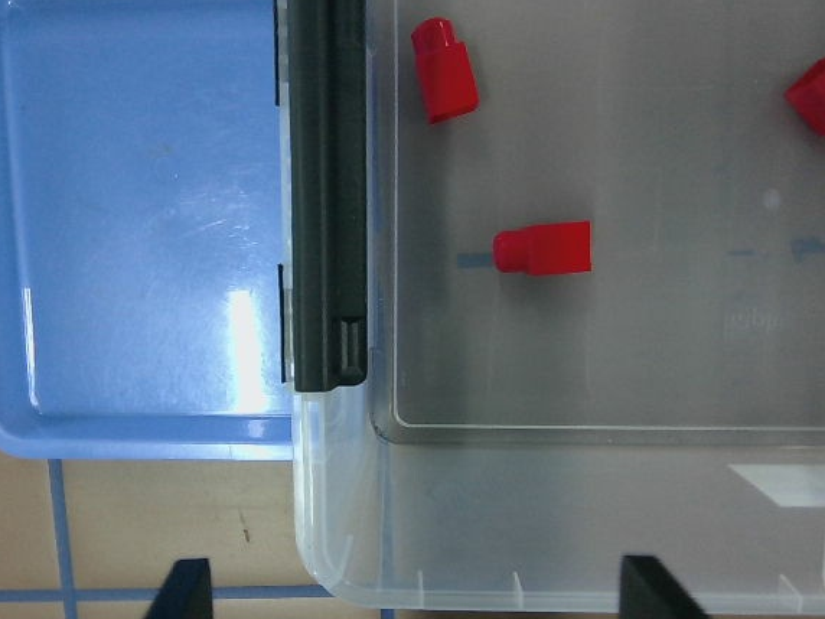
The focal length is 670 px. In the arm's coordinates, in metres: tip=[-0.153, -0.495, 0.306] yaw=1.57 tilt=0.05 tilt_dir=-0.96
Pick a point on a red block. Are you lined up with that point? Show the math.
Red block: at (443, 64)
Where the gripper would land: (404, 346)
Error right in the picture ≈ 0.024 m
Error up in the picture ≈ 0.179 m
Picture right, in the arm's axes = (cos(yaw), sin(yaw)) = (cos(1.57), sin(1.57)) = (0.001, 1.000)
Picture up, in the arm's axes = (-sin(yaw), cos(yaw)) = (-1.000, 0.001)
Move = error right × picture right + error up × picture up = 0.024 × (0.001, 1.000) + 0.179 × (-1.000, 0.001) = (-0.179, 0.024) m
New position = tip + move = (-0.153, -0.495) + (-0.179, 0.024) = (-0.332, -0.471) m
Length of the move = √((-0.179)² + 0.024²) = 0.181 m
Lined up (within 0.02 m)? 0.181 ≥ 0.02, so no
